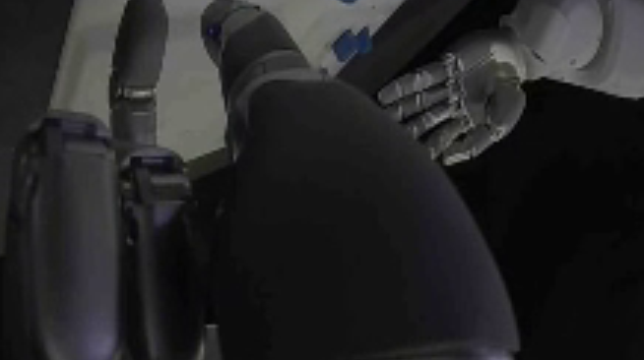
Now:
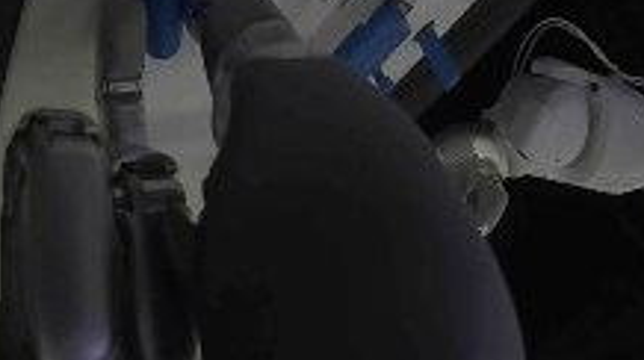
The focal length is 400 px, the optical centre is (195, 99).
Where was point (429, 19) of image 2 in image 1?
out of view
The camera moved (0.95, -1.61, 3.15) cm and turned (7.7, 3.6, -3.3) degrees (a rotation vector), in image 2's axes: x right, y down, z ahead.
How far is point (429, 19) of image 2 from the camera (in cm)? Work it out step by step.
In image 1: out of view, so can't triangulate
Depth by eye ≈ 26.9 cm
